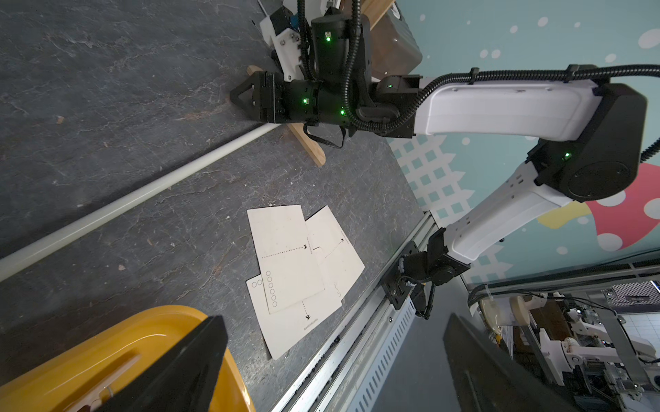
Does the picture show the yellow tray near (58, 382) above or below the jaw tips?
below
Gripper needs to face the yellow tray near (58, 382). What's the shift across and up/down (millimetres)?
left by 194 mm / down by 94 mm
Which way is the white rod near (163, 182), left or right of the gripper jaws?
left
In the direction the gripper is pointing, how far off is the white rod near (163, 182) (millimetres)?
191 mm
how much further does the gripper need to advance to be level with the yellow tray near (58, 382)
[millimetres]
29 mm
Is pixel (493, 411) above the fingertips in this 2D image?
no
